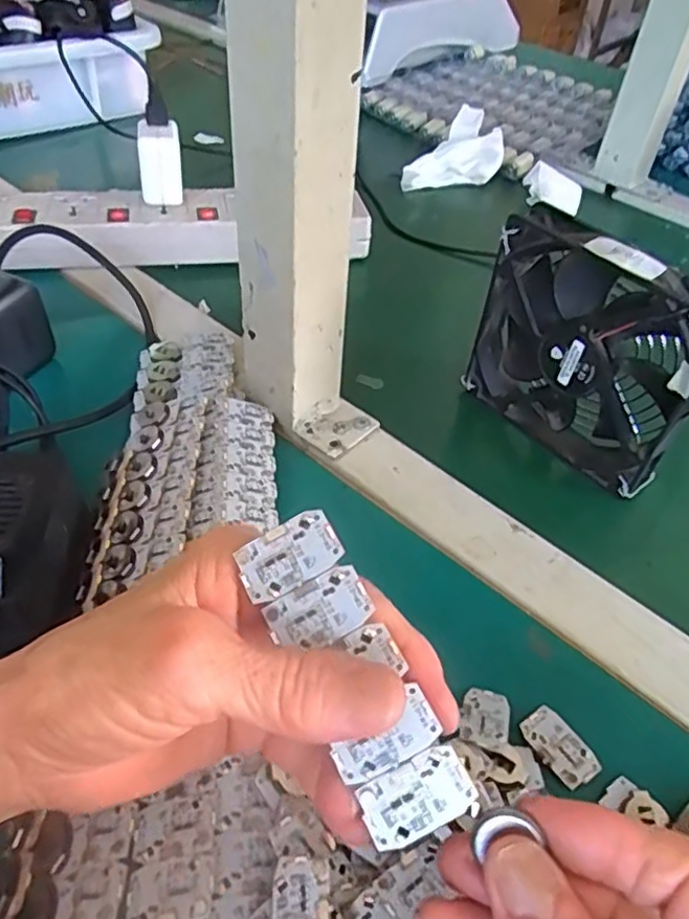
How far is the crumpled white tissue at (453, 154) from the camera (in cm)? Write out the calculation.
Endpoints: (483, 109), (404, 192)
Actual span: about 10.6 cm
Span in the image = sqrt((483 - 404)^2 + (192 - 109)^2) = 115 px
Focal length: about 660 px
Depth = focal length * actual span / span in the image = 660 * 10.6 / 115 = 60.8 cm
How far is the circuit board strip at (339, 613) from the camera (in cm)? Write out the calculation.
Endpoints: (279, 526), (432, 833)
Actual span: about 9.4 cm
Span in the image = sqrt((432 - 279)^2 + (833 - 526)^2) = 343 px
Depth = focal length * actual span / span in the image = 660 * 9.4 / 343 = 18.1 cm
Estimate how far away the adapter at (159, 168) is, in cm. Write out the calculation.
Endpoints: (157, 125), (163, 207)
Actual span: about 5.8 cm
Span in the image = sqrt((163 - 157)^2 + (207 - 125)^2) = 82 px
Depth = focal length * actual span / span in the image = 660 * 5.8 / 82 = 46.7 cm
